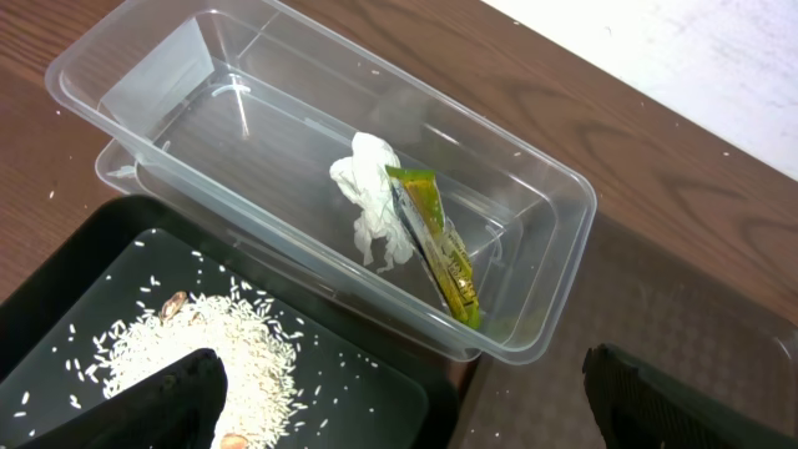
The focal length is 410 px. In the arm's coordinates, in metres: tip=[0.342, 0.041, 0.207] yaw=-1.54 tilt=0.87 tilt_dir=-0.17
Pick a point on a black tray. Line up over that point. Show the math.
Black tray: pixel (403, 388)
Where the gripper would land: (330, 383)
Gap right in the picture ≈ 0.053 m
Gap up in the picture ≈ -0.004 m
Picture right, in the arm's axes = (cos(yaw), sin(yaw)) = (cos(-1.54), sin(-1.54)) = (0.031, -1.000)
Picture up, in the arm's axes = (-sin(yaw), cos(yaw)) = (1.000, 0.031)
Move = gap right × picture right + gap up × picture up = 0.053 × (0.031, -1.000) + (-0.004) × (1.000, 0.031) = (-0.002, -0.053) m
Target = tip + move = (0.342, 0.041) + (-0.002, -0.053) = (0.340, -0.012) m
Distance to move = √((-0.002)² + (-0.053)²) = 0.053 m
Already lined up (within 0.02 m)? 0.053 ≥ 0.02, so no
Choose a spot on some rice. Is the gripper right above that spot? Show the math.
Rice: pixel (231, 331)
Where the gripper would land: (330, 383)
Gap right in the picture ≈ -0.073 m
Gap up in the picture ≈ 0.033 m
Picture right, in the arm's axes = (cos(yaw), sin(yaw)) = (cos(-1.54), sin(-1.54)) = (0.031, -1.000)
Picture up, in the arm's axes = (-sin(yaw), cos(yaw)) = (1.000, 0.031)
Move = gap right × picture right + gap up × picture up = -0.073 × (0.031, -1.000) + 0.033 × (1.000, 0.031) = (0.031, 0.074) m
Target = tip + move = (0.342, 0.041) + (0.031, 0.074) = (0.373, 0.115) m
Distance to move = √(0.031² + 0.074²) = 0.080 m
Lined up (within 0.02 m)? 0.080 ≥ 0.02, so no
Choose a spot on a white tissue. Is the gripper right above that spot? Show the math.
White tissue: pixel (358, 175)
Where the gripper would land: (330, 383)
Gap right in the picture ≈ 0.008 m
Gap up in the picture ≈ 0.149 m
Picture right, in the arm's axes = (cos(yaw), sin(yaw)) = (cos(-1.54), sin(-1.54)) = (0.031, -1.000)
Picture up, in the arm's axes = (-sin(yaw), cos(yaw)) = (1.000, 0.031)
Move = gap right × picture right + gap up × picture up = 0.008 × (0.031, -1.000) + 0.149 × (1.000, 0.031) = (0.149, -0.003) m
Target = tip + move = (0.342, 0.041) + (0.149, -0.003) = (0.491, 0.038) m
Distance to move = √(0.149² + (-0.003)²) = 0.149 m
Lined up (within 0.02 m)? 0.149 ≥ 0.02, so no
